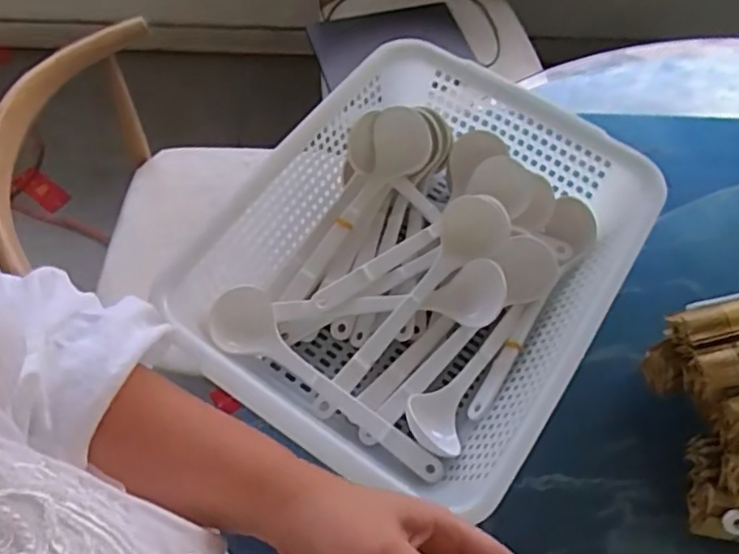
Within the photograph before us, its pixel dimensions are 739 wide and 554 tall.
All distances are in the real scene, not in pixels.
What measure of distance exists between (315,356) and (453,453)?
0.172 meters

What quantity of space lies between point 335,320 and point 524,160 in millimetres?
285

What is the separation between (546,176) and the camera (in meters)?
0.724

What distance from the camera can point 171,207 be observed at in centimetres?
113.6

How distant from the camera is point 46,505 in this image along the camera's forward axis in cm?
21.4

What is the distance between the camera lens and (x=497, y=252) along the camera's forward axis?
649mm

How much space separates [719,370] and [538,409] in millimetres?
167

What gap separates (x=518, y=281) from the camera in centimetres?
66.1

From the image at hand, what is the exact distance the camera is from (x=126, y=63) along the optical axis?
1895 millimetres

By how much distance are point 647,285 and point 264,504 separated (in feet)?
1.834

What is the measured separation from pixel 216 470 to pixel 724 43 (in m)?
0.916

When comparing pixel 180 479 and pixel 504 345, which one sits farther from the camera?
pixel 504 345

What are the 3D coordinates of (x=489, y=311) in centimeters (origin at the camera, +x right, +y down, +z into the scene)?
(12.2, 3.5, 64.7)

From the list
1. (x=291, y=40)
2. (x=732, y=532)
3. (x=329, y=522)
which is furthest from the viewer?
(x=291, y=40)

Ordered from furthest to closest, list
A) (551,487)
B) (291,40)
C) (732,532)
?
(291,40)
(551,487)
(732,532)

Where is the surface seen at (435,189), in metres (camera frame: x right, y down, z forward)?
(0.080, -0.106, 0.776)

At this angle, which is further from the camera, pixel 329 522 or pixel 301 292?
pixel 301 292

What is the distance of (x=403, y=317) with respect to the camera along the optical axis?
25.40 inches

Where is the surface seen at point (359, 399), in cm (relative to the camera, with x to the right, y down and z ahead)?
(-1.0, 12.1, 62.9)

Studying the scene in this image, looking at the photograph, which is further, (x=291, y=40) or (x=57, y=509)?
(x=291, y=40)

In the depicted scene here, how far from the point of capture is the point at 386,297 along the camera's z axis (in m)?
0.659

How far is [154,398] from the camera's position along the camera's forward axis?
0.348 meters

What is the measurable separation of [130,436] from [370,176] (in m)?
0.430
